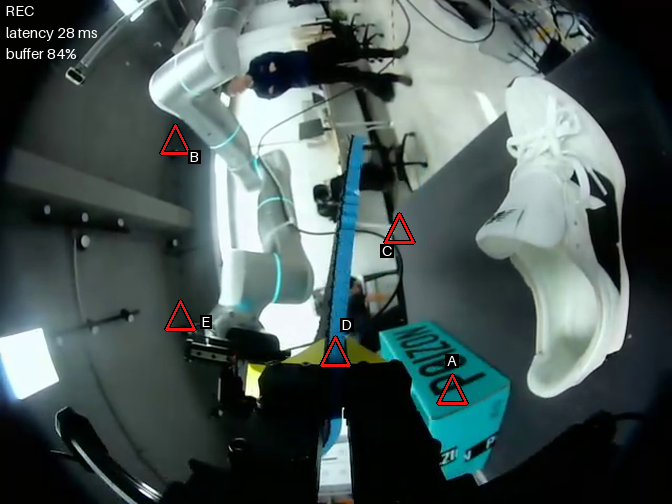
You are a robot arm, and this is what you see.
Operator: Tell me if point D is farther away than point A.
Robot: no
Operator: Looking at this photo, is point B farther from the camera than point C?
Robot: yes
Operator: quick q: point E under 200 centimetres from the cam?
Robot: no
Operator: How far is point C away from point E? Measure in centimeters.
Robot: 308
